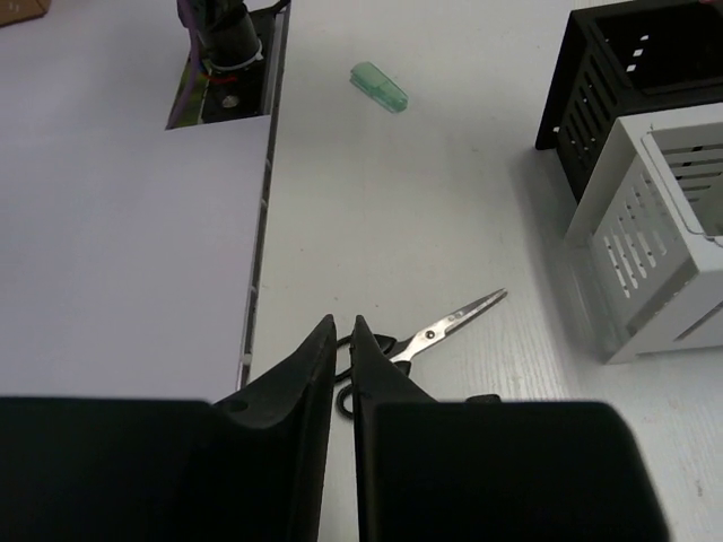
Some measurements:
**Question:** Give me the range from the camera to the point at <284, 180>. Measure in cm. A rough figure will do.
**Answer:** About 44 cm.

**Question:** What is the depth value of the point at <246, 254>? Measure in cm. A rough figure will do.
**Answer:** Maybe 40 cm.

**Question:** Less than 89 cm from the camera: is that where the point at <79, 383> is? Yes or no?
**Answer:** Yes

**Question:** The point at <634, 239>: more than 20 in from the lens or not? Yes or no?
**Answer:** No

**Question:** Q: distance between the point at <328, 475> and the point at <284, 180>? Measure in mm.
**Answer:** That's roughly 280 mm.

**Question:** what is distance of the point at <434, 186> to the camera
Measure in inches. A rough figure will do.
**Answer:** I'd estimate 16 in.

